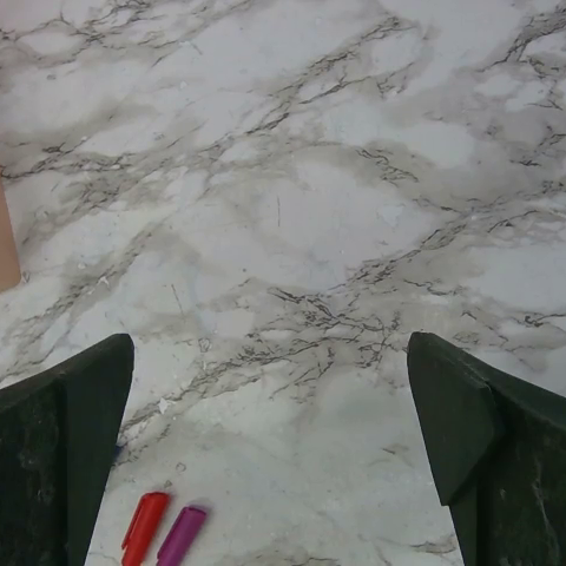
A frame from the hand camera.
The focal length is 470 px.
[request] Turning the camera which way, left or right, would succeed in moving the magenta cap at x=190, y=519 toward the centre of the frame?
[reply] left
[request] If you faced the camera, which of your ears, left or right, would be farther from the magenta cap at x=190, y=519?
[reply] left
